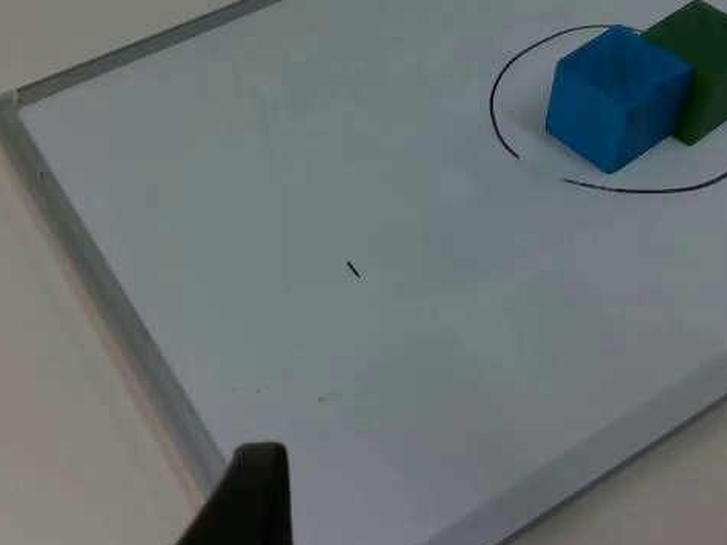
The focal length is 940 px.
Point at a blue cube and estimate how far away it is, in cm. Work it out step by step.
Position in the image: (621, 88)
Edges: (581, 154), (648, 42)
Size in the image = √((648 - 581)² + (154 - 42)²) = 131 px
True size ≈ 6.7 cm
Depth = focal length · true size / size in the image = 940 · 6.7 / 131 = 48.1 cm
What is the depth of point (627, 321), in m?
0.457
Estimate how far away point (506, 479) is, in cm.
40.8
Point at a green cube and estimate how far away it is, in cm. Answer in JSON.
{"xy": [724, 49], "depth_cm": 50.3}
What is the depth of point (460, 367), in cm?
44.5
